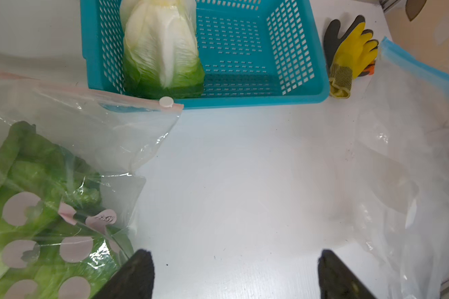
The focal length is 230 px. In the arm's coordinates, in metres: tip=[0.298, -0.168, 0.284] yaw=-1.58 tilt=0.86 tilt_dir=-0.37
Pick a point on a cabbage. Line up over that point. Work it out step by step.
Cabbage: pixel (162, 64)
Going straight down, the gripper lands at: (164, 227)
Offset right in the picture ≈ -0.033 m
Offset up in the picture ≈ 0.172 m
Picture right, in the arm's axes = (cos(yaw), sin(yaw)) = (cos(-1.58), sin(-1.58)) = (-0.009, -1.000)
Picture up, in the arm's axes = (-sin(yaw), cos(yaw)) = (1.000, -0.009)
Move = offset right × picture right + offset up × picture up = -0.033 × (-0.009, -1.000) + 0.172 × (1.000, -0.009) = (0.172, 0.031) m
New position = tip + move = (0.298, -0.168) + (0.172, 0.031) = (0.470, -0.137) m
Distance to move = √(0.172² + 0.031²) = 0.175 m
Already lined up (within 0.02 m)? 0.175 ≥ 0.02, so no
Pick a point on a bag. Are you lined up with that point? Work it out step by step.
Bag: pixel (19, 224)
Going straight down, the gripper lands at: (164, 227)
Offset right in the picture ≈ -0.132 m
Offset up in the picture ≈ 0.010 m
Picture right, in the arm's axes = (cos(yaw), sin(yaw)) = (cos(-1.58), sin(-1.58)) = (-0.009, -1.000)
Picture up, in the arm's axes = (-sin(yaw), cos(yaw)) = (1.000, -0.009)
Move = offset right × picture right + offset up × picture up = -0.132 × (-0.009, -1.000) + 0.010 × (1.000, -0.009) = (0.011, 0.132) m
New position = tip + move = (0.298, -0.168) + (0.011, 0.132) = (0.309, -0.036) m
Distance to move = √(0.011² + 0.132²) = 0.132 m
Lined up (within 0.02 m)? 0.132 ≥ 0.02, so no
